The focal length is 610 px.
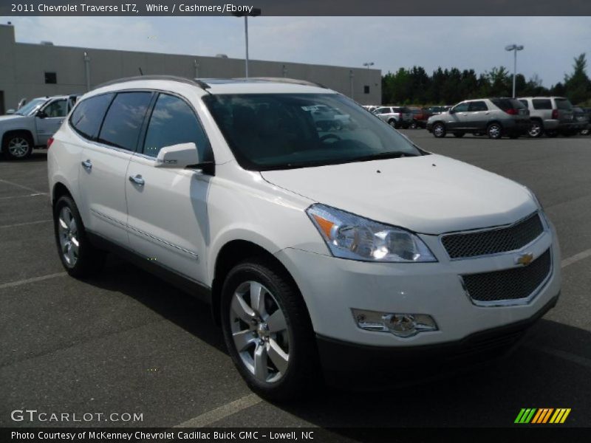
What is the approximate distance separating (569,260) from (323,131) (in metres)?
3.27

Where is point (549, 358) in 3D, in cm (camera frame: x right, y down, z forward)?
(160, 87, 383)

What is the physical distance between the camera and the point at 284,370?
10.5ft

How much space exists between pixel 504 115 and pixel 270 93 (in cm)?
2466

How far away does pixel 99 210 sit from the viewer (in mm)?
5066

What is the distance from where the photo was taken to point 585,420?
311cm

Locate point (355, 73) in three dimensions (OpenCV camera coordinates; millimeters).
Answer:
(6614, -16272, 66562)

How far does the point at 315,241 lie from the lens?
2.96 metres

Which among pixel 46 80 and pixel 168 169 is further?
pixel 46 80

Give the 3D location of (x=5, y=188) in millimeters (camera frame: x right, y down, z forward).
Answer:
(-5960, -676, 12453)

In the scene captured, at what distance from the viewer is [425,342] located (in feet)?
9.25

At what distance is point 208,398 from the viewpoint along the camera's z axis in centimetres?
344

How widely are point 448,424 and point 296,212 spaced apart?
4.39 feet

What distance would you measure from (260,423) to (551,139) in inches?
1013

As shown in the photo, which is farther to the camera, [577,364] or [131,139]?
[131,139]

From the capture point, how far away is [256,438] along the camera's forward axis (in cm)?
303

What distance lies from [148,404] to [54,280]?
2.85 metres

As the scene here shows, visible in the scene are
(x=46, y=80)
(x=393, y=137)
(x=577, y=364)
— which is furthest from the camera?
(x=46, y=80)

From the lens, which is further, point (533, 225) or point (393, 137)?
point (393, 137)

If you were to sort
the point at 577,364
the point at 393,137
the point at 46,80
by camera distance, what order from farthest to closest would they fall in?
1. the point at 46,80
2. the point at 393,137
3. the point at 577,364

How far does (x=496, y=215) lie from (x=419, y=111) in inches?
1691

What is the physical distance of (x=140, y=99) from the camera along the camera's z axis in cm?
481

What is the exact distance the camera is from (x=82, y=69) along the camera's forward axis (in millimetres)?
47000
